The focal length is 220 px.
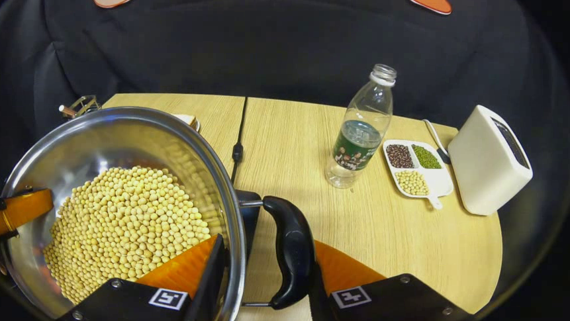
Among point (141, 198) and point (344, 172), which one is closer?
point (141, 198)

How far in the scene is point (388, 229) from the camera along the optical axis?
0.270 m

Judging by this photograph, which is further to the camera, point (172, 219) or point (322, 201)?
point (322, 201)

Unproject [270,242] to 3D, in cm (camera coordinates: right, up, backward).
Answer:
(-1.6, -12.1, -25.6)

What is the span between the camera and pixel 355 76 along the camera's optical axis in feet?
1.582

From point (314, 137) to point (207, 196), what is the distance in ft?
0.944

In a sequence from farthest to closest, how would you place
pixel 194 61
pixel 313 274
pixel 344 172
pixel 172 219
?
pixel 194 61
pixel 344 172
pixel 172 219
pixel 313 274

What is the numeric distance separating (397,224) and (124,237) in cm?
34.5

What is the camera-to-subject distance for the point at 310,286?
0.315 feet

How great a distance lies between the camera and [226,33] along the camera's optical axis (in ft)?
1.222

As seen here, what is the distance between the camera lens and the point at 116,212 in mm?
150

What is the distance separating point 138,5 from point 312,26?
402 mm

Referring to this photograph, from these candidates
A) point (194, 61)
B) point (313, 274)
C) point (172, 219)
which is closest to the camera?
point (313, 274)

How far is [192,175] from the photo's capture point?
165mm

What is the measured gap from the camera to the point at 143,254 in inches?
5.30

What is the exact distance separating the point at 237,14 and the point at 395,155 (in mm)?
458

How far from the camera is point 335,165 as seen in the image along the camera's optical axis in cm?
29.2

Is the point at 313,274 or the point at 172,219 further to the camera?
the point at 172,219

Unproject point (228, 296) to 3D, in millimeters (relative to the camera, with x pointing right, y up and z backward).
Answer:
(-25, -79, -83)

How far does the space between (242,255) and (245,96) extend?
0.504 meters

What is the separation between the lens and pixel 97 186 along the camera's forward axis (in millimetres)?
159

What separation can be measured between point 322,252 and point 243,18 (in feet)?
1.565

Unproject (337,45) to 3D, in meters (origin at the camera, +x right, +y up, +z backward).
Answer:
(0.136, 0.301, -0.422)
